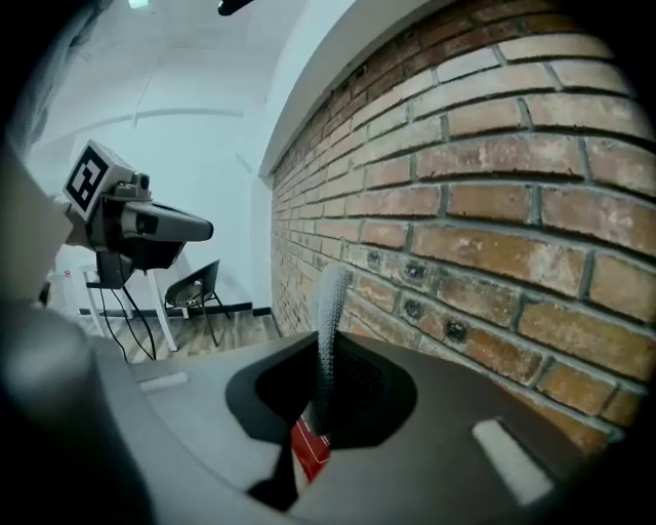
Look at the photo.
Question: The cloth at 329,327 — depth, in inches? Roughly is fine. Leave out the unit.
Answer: 4

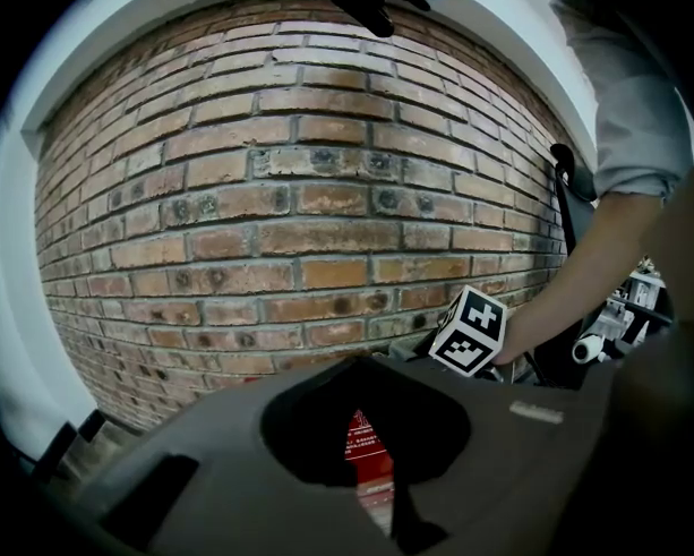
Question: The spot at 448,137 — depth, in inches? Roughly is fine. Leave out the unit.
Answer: 10

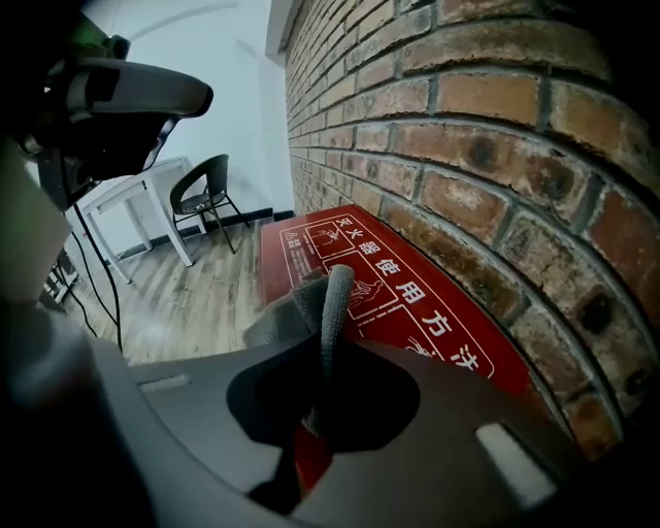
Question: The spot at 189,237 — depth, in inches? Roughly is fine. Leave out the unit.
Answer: 50

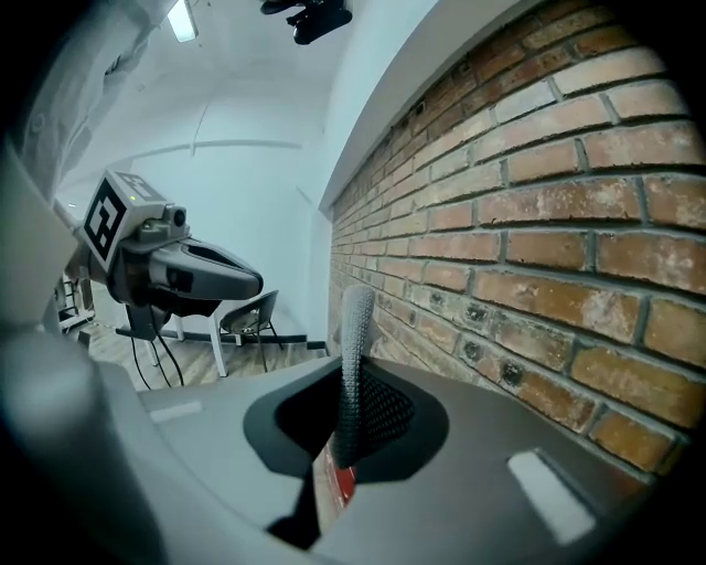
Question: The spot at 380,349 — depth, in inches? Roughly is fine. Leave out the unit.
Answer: 22

